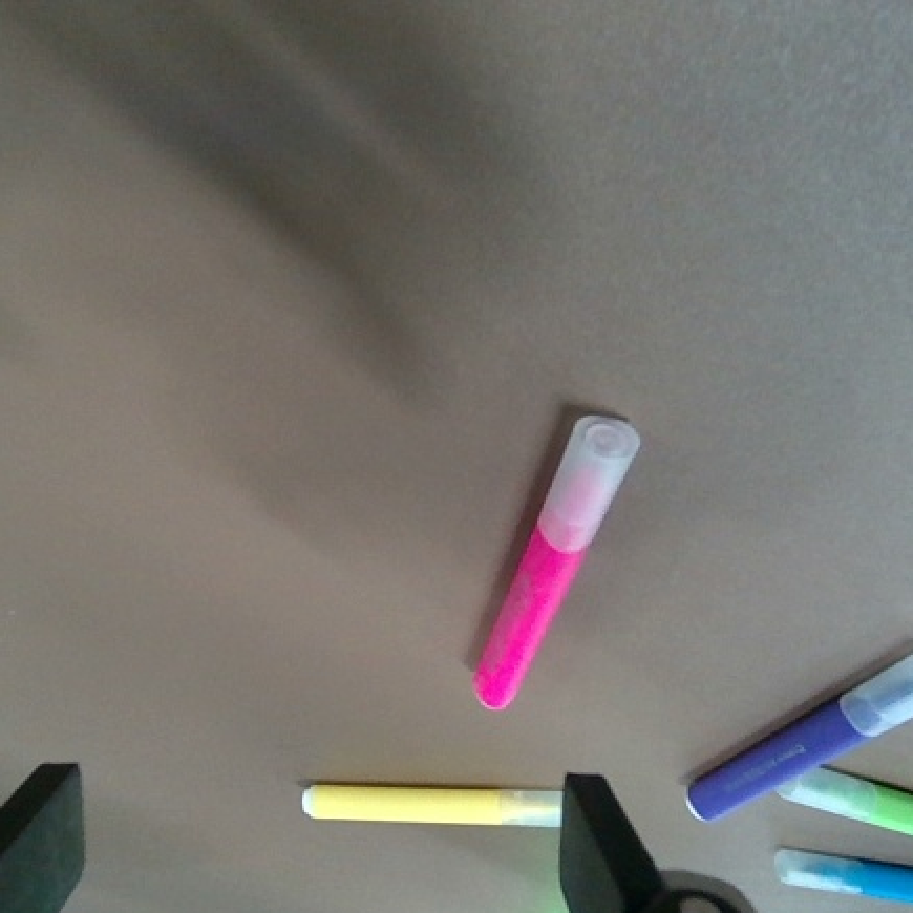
How far off is the blue marker @ 901,888 from the hand's fingertips, in inches? Answer in JSON.
Answer: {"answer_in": 13.5}
